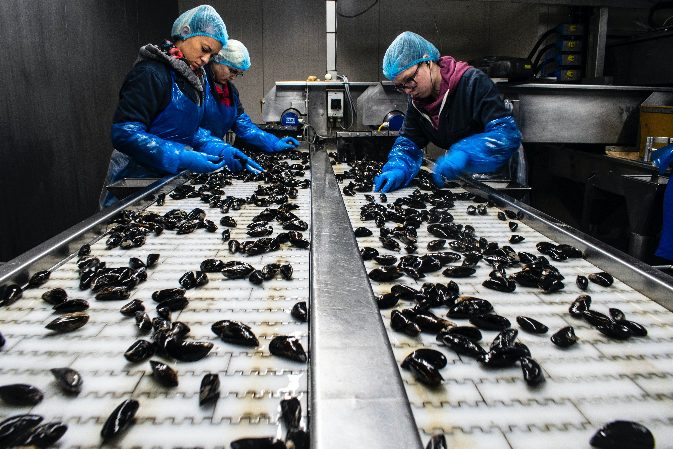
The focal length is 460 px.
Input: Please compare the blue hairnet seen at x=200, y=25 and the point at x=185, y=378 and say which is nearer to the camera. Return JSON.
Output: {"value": "point at x=185, y=378"}
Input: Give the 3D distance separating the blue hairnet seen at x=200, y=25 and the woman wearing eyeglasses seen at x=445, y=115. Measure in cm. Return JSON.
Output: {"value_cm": 111.5}
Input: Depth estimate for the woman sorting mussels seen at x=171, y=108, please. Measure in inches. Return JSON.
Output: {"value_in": 77.7}
